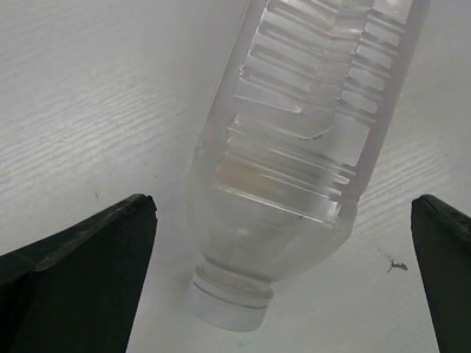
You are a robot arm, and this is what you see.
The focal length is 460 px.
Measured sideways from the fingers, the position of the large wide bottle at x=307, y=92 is 0.8 centimeters right.
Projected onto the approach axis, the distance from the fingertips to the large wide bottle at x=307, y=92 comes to 6.4 centimeters.
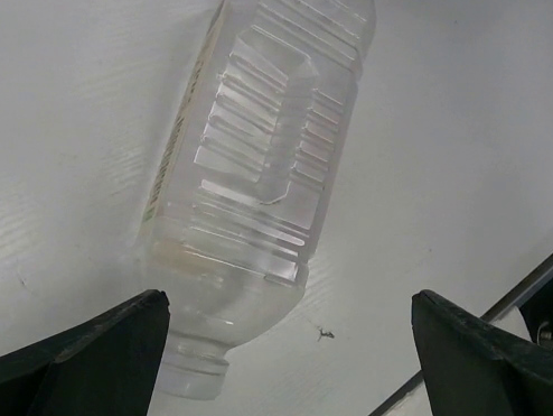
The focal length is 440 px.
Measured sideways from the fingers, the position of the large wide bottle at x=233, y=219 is 2.7 centimeters left.
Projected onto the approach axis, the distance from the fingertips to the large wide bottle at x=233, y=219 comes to 5.2 centimeters.
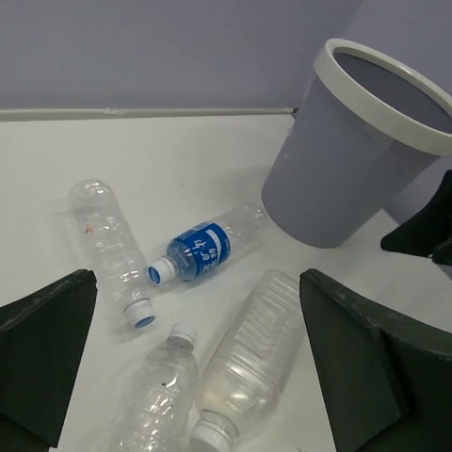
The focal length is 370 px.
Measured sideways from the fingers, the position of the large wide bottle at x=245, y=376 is 4.0 centimeters right.
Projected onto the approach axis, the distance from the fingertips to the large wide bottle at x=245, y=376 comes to 3.7 centimeters.
